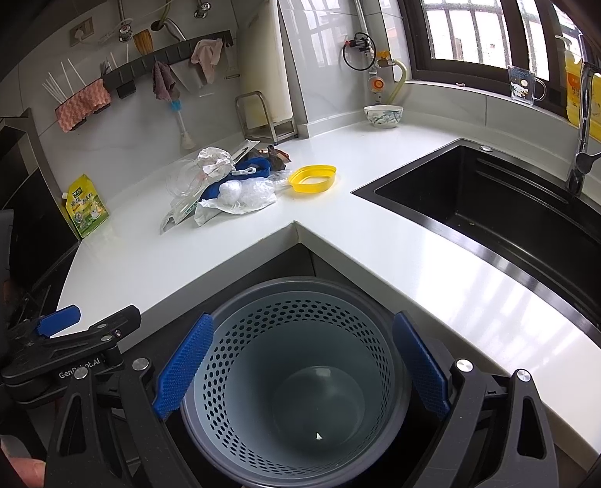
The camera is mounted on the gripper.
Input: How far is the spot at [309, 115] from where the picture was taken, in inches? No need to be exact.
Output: 24
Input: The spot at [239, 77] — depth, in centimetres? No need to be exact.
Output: 63
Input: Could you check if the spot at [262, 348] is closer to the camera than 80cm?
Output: Yep.
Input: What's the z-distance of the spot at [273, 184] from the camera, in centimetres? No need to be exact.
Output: 36
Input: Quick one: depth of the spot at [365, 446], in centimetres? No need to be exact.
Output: 16
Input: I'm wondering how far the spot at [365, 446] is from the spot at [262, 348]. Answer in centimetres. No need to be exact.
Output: 25
